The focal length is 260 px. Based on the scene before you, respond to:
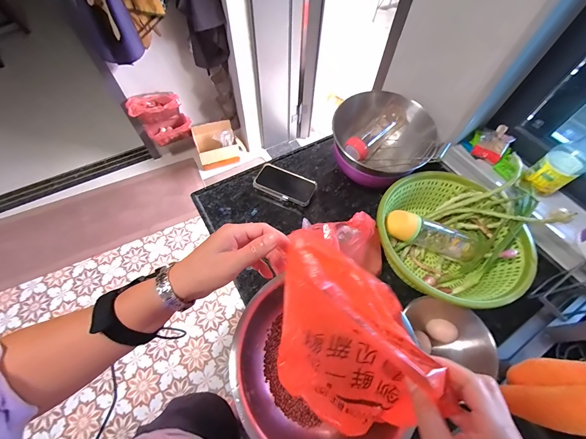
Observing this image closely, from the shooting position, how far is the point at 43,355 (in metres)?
0.26

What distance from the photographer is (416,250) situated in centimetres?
60.0

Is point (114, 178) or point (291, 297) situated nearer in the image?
point (291, 297)

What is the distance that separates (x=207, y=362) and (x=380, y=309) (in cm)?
126.3

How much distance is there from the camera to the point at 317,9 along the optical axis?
4.326 ft

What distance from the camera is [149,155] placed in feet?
6.05

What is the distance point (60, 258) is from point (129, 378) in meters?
0.81

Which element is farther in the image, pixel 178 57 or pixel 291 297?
pixel 178 57

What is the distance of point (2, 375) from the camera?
25.0 cm

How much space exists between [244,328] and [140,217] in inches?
58.56

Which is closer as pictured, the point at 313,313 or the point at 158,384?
the point at 313,313

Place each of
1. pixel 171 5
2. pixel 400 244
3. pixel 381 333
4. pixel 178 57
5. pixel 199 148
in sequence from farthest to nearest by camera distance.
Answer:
pixel 199 148 > pixel 178 57 > pixel 171 5 > pixel 400 244 > pixel 381 333

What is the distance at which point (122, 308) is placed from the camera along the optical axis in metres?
0.27

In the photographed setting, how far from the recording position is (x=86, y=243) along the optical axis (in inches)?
61.31

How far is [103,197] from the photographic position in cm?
165.7

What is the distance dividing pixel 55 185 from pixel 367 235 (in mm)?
2104

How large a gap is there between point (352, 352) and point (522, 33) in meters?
0.59

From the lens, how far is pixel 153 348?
4.154 ft

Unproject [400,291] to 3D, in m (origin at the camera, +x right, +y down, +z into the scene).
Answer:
(0.235, 0.158, 0.571)

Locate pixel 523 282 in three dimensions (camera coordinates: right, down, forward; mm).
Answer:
(416, 114, 471)

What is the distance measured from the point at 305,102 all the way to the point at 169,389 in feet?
5.91

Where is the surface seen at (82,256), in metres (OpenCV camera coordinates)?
(-1.204, 0.212, 1.491)

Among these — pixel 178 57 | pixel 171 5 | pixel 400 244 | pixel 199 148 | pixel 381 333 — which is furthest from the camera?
pixel 199 148
